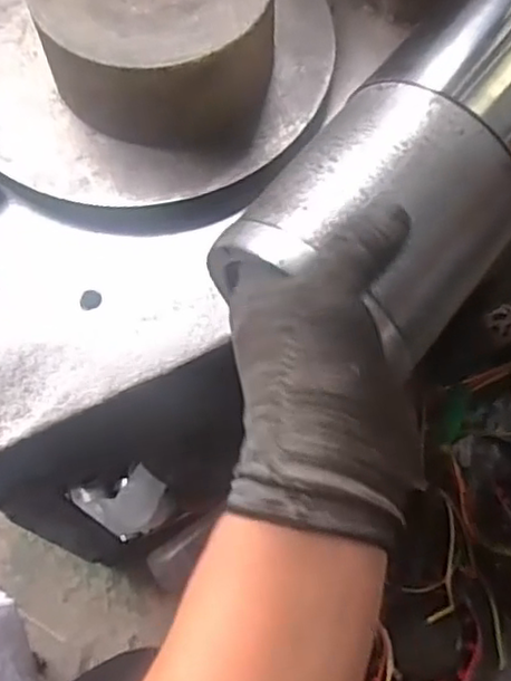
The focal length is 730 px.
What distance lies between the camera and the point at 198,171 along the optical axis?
1.499 ft

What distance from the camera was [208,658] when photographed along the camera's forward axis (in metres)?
0.262

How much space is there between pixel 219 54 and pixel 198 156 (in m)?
0.070

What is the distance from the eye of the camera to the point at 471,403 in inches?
33.90

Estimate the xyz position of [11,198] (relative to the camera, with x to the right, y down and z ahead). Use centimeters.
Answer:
(-15.7, -9.2, 47.1)

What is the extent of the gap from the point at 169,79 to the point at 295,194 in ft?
0.396

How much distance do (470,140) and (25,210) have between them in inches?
11.05

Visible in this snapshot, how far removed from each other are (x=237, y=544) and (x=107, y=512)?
0.481 meters

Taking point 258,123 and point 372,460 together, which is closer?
point 372,460

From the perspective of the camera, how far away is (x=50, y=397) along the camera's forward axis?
42.2cm

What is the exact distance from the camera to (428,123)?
1.142 feet

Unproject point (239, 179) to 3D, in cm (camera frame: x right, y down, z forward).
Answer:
(-1.0, -10.2, 45.7)

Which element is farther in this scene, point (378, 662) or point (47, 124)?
point (378, 662)

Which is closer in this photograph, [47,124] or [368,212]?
[368,212]

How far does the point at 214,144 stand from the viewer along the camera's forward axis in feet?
1.514

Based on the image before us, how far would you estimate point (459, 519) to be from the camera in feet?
2.418

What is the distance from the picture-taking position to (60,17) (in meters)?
0.414

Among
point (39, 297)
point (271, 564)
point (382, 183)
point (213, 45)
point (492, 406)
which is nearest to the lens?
point (271, 564)

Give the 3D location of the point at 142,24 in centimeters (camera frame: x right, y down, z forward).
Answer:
(-6.4, -18.1, 41.2)

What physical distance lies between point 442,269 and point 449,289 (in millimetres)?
12

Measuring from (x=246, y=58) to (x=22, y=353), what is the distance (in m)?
0.217

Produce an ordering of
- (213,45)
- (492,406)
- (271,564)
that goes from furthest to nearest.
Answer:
(492,406)
(213,45)
(271,564)

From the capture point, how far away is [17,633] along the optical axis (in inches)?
21.41
